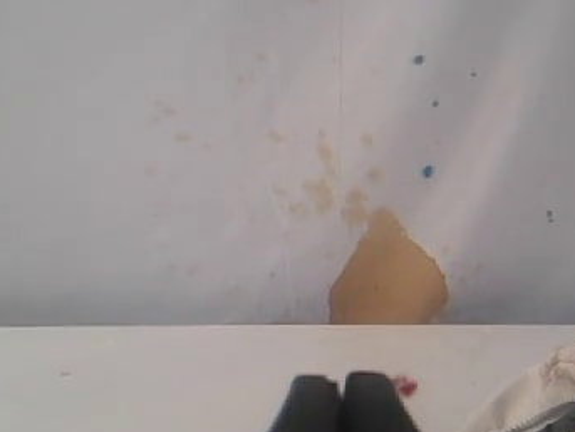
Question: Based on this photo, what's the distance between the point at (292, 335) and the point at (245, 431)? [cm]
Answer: ~16.5 cm

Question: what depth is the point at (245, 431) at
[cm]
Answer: About 57.5 cm from the camera.

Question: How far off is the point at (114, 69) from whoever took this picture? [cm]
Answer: The depth is 75.9 cm.

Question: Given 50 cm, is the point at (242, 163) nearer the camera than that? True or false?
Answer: False.

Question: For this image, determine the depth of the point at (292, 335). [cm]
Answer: 73.0 cm.

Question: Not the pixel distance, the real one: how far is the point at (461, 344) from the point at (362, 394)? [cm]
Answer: I'd say 60.5 cm.

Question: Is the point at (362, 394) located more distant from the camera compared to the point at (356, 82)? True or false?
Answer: False.

